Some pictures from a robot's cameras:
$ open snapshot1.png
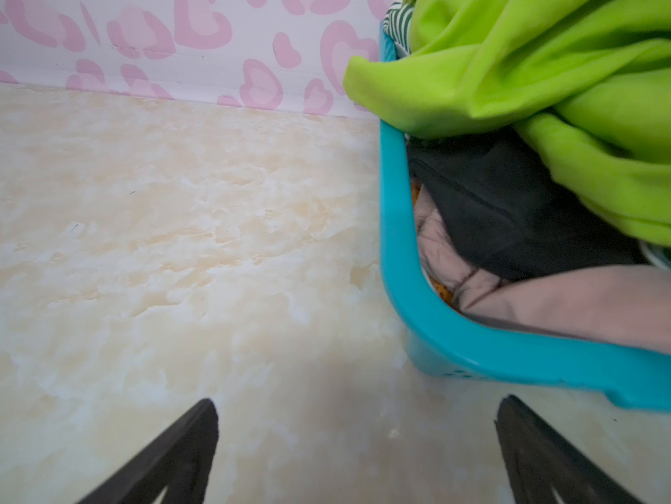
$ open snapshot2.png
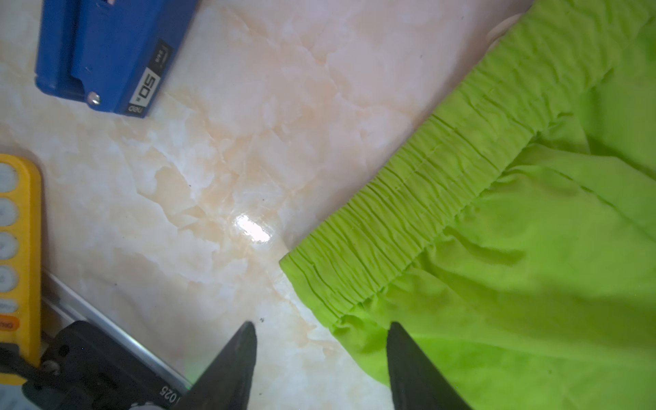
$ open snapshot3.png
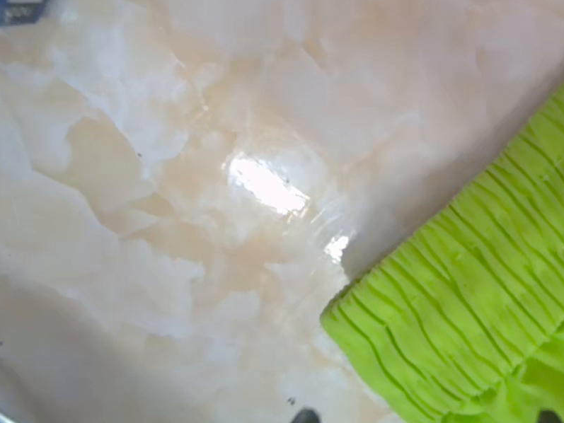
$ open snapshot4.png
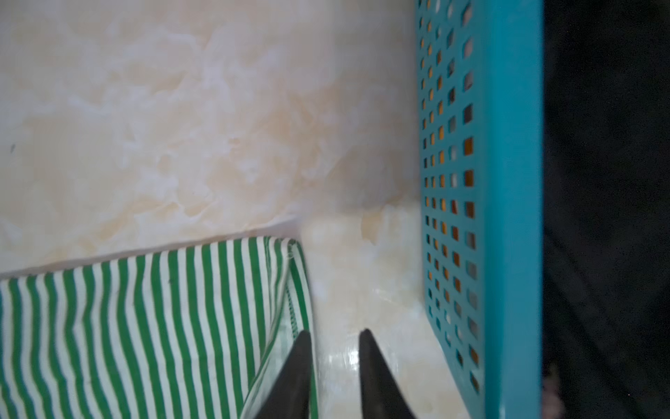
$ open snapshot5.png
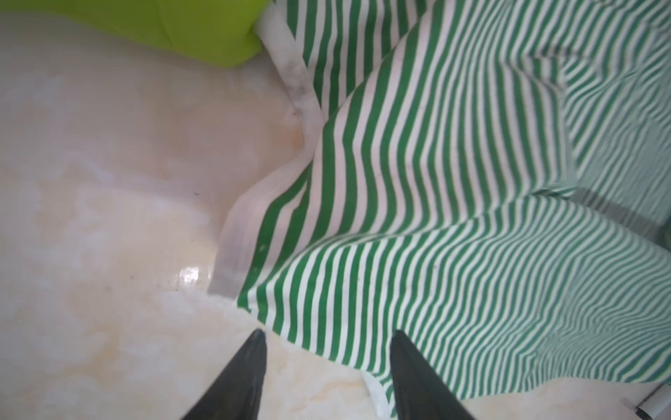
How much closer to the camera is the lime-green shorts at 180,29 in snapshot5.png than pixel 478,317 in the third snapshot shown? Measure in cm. 5.4
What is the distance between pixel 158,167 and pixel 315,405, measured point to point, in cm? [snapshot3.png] 9.6
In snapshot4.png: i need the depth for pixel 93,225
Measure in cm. 13.7
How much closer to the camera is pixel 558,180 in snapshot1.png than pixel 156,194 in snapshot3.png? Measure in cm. 7.3
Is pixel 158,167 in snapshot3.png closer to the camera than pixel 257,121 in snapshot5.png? no
